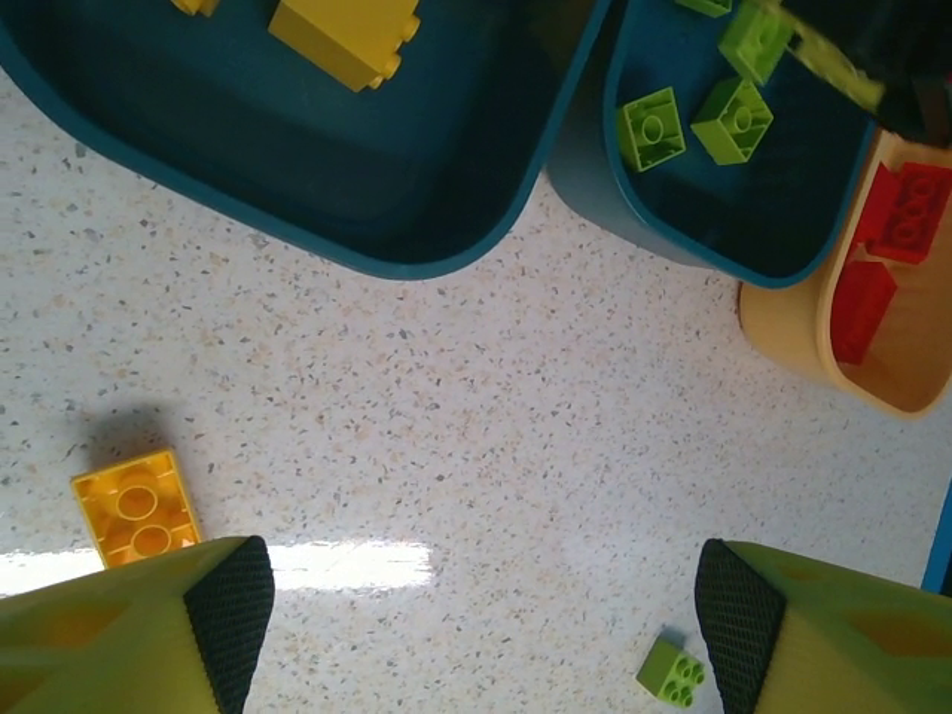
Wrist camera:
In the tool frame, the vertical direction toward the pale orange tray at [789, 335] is down.
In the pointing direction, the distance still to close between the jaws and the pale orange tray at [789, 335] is 23.5 cm.
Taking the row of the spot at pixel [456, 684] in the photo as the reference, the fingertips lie above it.
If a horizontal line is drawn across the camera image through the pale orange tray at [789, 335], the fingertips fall below it.
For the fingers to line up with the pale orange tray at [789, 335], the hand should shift 17.4 cm right.
